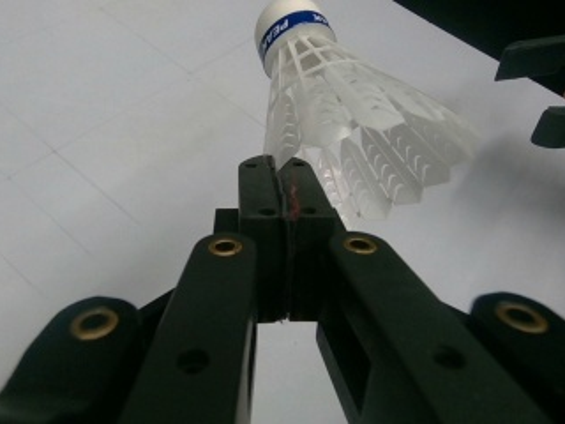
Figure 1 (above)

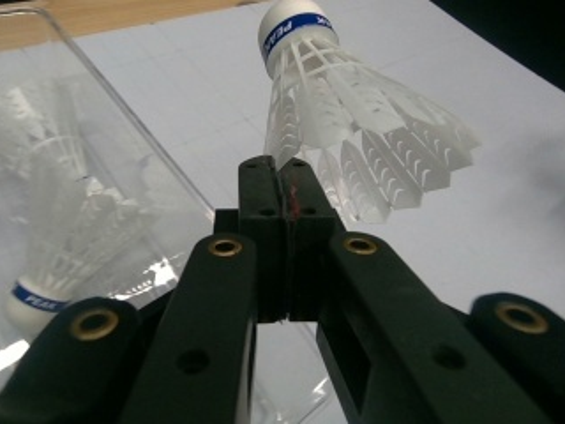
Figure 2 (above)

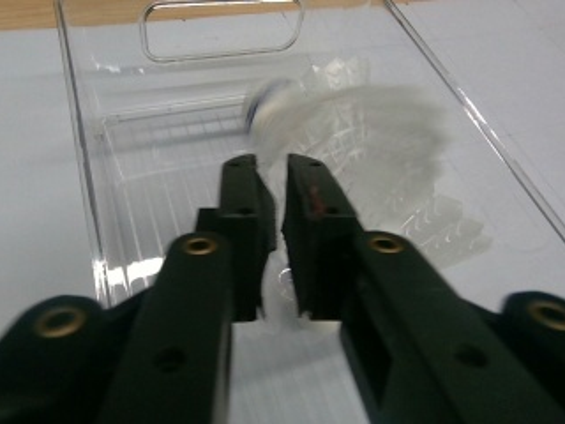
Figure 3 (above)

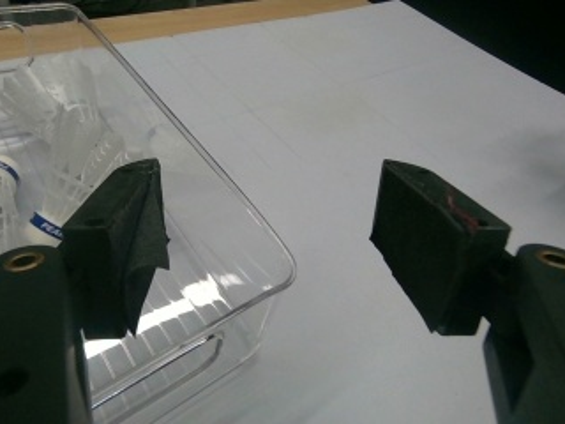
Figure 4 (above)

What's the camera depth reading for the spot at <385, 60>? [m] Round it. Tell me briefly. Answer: Around 0.48 metres.
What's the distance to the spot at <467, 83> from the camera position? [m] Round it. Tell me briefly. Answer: 0.48 metres or so.
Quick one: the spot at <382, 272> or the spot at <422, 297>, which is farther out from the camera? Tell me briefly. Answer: The spot at <382, 272> sits farther back.
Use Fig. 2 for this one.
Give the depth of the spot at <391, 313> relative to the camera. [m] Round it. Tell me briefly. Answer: Depth: 0.06 metres.
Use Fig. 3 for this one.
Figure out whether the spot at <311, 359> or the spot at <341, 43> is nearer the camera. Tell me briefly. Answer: The spot at <311, 359>.
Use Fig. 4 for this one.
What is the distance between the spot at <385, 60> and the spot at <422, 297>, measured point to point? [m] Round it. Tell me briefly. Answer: The distance is about 0.45 metres.
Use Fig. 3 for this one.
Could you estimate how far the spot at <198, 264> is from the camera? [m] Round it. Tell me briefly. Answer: Its depth is about 0.07 metres.
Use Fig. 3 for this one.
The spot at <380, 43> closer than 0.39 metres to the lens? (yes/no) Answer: yes
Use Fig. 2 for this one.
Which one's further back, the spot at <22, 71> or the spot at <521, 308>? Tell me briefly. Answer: The spot at <22, 71>, I'd say.
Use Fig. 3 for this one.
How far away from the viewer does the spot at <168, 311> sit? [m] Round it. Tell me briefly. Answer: Roughly 0.06 metres.
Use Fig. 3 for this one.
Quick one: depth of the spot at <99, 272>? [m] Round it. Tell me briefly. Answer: I'd say 0.17 metres.
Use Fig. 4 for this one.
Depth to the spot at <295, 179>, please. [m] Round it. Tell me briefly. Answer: I'd estimate 0.30 metres.
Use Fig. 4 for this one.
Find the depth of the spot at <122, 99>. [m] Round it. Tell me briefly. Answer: It's 0.25 metres away.
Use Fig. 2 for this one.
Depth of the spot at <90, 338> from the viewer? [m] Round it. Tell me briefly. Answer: The camera is 0.06 metres from the spot at <90, 338>.
